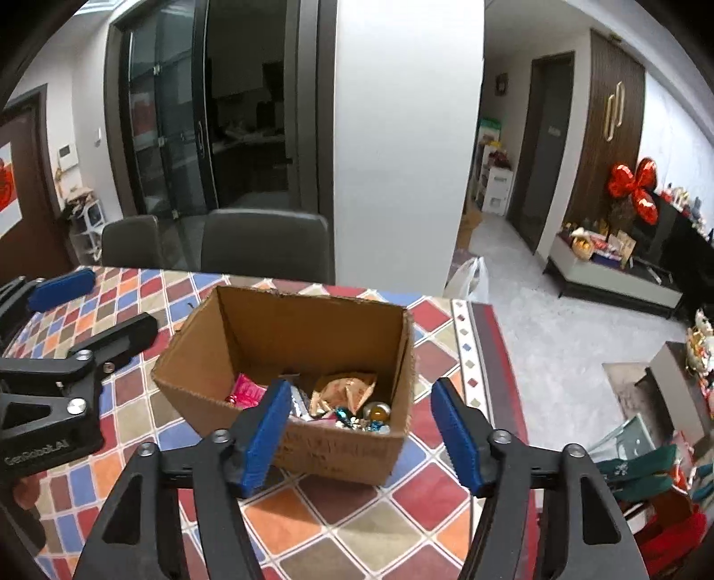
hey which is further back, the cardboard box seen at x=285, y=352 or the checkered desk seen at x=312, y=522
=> The cardboard box
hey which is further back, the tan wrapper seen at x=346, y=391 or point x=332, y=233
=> Point x=332, y=233
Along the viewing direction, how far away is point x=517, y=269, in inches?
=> About 79.6 in
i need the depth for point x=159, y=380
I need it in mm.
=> About 188 mm
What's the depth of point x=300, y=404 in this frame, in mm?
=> About 328 mm
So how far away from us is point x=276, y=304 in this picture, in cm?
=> About 30.2 cm
